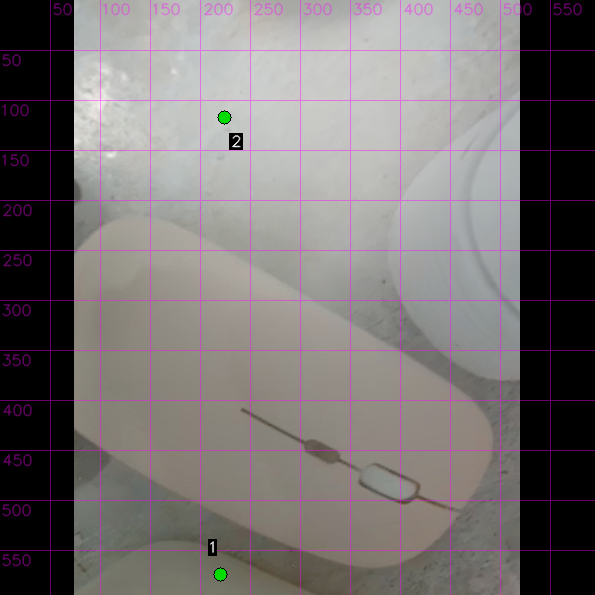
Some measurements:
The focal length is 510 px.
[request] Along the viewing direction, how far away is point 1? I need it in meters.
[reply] Approx. 0.126 m
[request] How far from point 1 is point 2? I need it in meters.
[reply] Approx. 0.115 m
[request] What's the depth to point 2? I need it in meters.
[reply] Approx. 0.138 m
